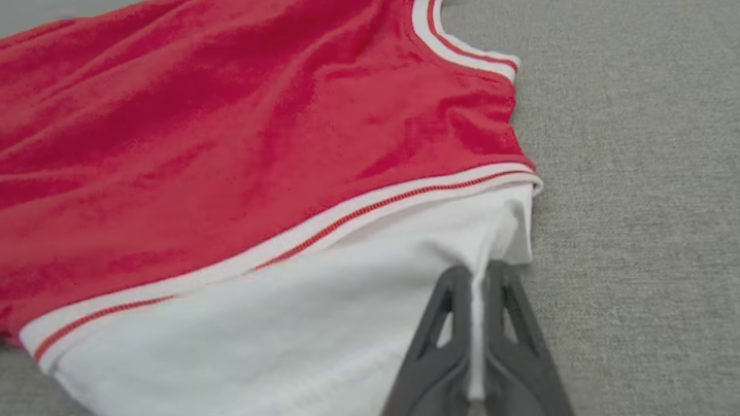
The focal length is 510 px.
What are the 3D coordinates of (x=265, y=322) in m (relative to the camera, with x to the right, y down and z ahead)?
(-0.026, 0.029, 0.135)

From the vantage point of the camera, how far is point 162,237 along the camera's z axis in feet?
0.614

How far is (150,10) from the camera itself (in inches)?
11.59

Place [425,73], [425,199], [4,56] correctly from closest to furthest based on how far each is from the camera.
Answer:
[425,199] < [425,73] < [4,56]

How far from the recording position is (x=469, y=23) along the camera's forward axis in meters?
0.284

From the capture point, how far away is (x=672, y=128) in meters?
0.181

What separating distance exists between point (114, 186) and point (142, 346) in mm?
90

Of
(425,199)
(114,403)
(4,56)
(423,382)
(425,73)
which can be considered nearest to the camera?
(423,382)

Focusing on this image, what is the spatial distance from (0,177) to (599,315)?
22.3 cm

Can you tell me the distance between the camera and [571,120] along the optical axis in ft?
0.642

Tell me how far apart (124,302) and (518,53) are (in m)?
0.196

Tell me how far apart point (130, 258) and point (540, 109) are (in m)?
0.160

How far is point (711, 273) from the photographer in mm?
133

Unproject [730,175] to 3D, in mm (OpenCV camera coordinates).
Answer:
(124, -12, 157)

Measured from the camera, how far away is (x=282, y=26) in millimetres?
259

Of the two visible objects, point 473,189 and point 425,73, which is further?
point 425,73

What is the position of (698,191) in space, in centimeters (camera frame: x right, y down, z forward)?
(11.0, -0.6, 15.5)

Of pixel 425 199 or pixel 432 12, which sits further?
pixel 432 12

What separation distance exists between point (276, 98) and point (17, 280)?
112mm

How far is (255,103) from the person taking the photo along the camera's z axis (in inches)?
9.46

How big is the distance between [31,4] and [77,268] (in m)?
0.767

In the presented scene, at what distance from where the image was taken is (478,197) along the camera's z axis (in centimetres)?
15.7

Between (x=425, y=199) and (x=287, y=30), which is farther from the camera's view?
(x=287, y=30)
